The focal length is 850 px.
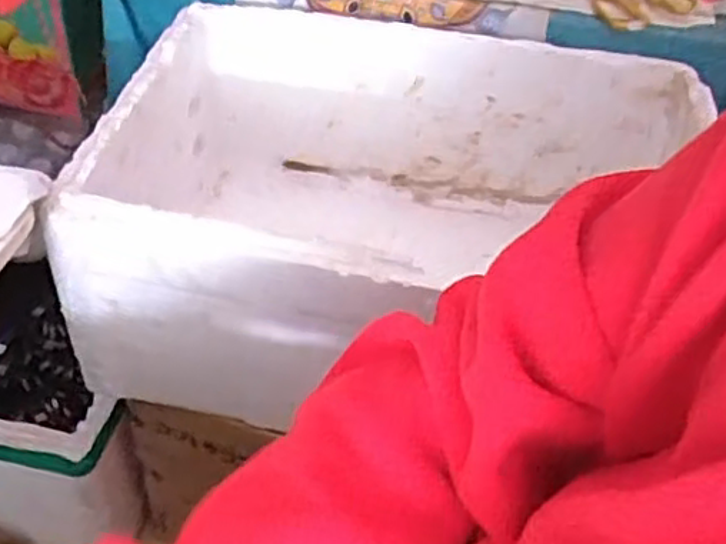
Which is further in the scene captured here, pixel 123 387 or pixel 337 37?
pixel 337 37

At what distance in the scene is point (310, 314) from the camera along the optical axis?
2.110 feet

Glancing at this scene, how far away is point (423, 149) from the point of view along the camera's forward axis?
91.7 cm

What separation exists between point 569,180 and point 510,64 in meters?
0.141

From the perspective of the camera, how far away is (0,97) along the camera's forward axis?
3.863 feet

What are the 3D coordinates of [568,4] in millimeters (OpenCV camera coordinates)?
(204, -265, 818)

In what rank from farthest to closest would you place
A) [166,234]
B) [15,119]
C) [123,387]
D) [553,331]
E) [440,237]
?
1. [15,119]
2. [440,237]
3. [123,387]
4. [166,234]
5. [553,331]

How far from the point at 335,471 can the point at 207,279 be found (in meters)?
0.315

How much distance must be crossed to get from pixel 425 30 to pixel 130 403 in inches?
17.94

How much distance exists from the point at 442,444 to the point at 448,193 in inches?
23.82

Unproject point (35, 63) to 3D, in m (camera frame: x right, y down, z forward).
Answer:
(-0.441, -0.280, 1.108)

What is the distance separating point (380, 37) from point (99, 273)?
37.8 centimetres

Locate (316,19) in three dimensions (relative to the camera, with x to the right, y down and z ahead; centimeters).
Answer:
(-4.8, -25.9, 84.3)

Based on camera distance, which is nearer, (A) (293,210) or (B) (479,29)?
(B) (479,29)

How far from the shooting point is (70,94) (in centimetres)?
111.8

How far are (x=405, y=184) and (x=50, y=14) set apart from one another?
1.609ft

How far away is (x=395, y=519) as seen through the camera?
34.1cm

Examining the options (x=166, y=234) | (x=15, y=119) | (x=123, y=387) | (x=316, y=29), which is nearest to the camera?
(x=166, y=234)

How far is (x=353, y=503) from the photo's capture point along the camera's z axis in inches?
13.28

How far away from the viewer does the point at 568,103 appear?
2.733ft

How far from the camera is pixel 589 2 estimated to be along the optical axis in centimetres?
81.8

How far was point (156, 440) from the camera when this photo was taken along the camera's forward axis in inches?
32.61

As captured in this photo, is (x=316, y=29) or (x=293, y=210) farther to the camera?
(x=293, y=210)
